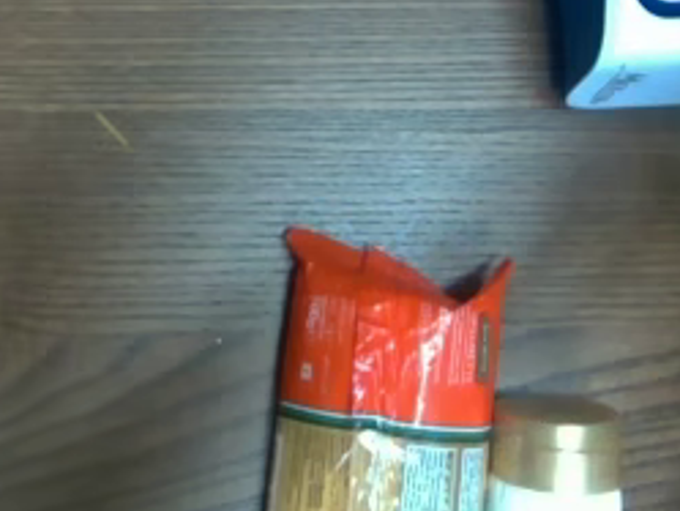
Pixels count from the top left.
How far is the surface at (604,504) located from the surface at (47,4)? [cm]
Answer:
Just about 28.9 centimeters.
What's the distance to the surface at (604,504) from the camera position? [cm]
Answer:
I'd say 33.5 centimeters.
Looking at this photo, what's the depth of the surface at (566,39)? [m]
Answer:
Close to 0.368 meters.
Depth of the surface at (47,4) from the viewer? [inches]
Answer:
About 13.8 inches from the camera.
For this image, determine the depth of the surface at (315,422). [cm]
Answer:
I'd estimate 33.1 centimeters.
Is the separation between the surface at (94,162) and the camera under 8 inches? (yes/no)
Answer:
no
